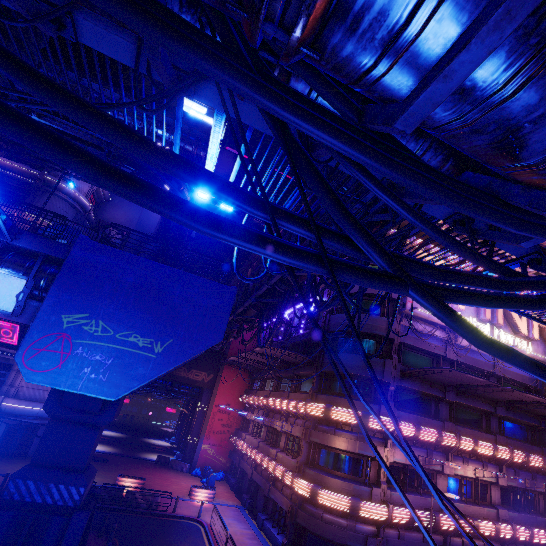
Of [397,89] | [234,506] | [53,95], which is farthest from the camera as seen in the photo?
[234,506]

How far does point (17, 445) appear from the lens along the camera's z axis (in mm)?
28864

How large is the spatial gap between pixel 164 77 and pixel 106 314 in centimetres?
1235

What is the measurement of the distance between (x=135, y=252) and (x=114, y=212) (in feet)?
20.5

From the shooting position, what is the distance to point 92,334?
1348 cm

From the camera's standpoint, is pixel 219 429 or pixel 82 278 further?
pixel 219 429

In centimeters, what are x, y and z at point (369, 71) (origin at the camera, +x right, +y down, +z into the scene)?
(64, -131, 212)

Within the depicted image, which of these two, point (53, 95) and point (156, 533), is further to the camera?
point (156, 533)

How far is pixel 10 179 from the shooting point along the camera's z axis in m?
36.9

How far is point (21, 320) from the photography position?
1312 centimetres

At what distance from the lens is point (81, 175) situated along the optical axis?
6.00 ft

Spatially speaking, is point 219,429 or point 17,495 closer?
point 17,495

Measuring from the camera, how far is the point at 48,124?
20.8 metres

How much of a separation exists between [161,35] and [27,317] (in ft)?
48.4

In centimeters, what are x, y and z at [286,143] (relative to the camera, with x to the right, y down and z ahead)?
(10, -88, 223)

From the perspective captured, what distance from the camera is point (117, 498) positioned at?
23.1 meters

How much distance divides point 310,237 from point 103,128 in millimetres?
1505

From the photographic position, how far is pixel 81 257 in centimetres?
1429

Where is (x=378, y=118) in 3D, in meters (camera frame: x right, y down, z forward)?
(0.80, -1.16, 2.43)

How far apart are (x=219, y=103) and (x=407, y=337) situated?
2185cm

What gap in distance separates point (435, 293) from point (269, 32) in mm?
2079

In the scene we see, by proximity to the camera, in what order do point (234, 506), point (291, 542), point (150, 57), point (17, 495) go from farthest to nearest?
point (234, 506) → point (291, 542) → point (17, 495) → point (150, 57)

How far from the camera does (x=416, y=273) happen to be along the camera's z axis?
2.61m
